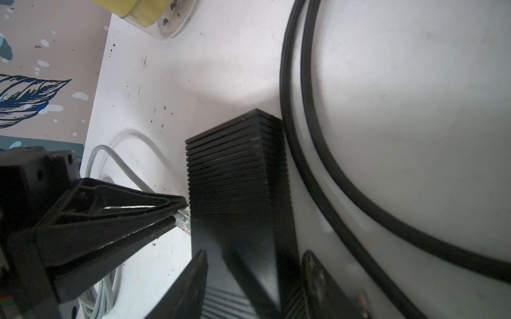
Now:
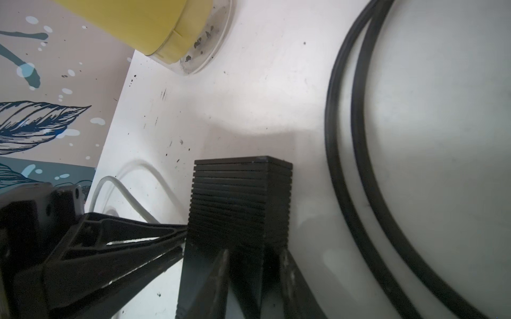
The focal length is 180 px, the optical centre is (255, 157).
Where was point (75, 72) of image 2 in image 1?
[49, 42]
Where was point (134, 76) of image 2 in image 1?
[113, 46]
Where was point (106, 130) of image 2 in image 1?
[90, 105]
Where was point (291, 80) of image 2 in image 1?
[260, 37]
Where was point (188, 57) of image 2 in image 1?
[165, 20]
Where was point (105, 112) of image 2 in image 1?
[87, 86]
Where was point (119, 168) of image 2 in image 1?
[109, 140]
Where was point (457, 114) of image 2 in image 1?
[388, 56]
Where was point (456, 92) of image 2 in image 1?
[389, 37]
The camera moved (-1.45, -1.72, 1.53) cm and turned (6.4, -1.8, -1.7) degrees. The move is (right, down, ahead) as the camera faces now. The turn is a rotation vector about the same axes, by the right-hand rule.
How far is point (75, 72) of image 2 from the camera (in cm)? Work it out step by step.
In image 1: (49, 42)
Lens distortion: small, but non-square pixels can throw off triangulation
Depth ≈ 39.2 cm
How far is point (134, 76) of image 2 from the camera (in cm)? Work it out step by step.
In image 1: (113, 46)
Lens distortion: small, but non-square pixels can throw off triangulation
Depth ≈ 36.0 cm
